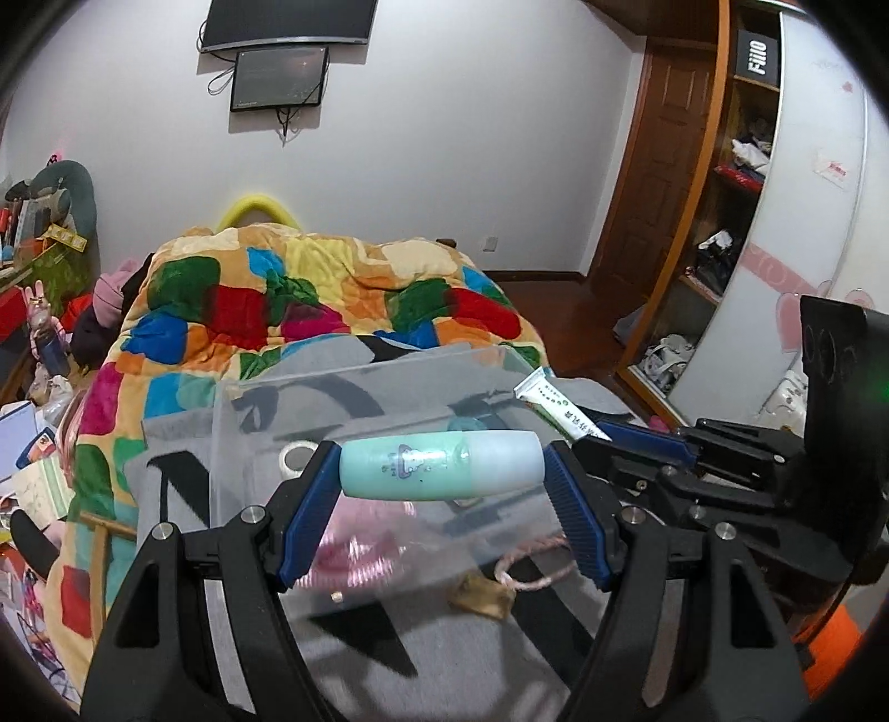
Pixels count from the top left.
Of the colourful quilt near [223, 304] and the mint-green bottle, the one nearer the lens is the mint-green bottle.
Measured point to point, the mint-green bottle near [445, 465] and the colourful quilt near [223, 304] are 61.6 cm apart.
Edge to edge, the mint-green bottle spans 2.3 cm.
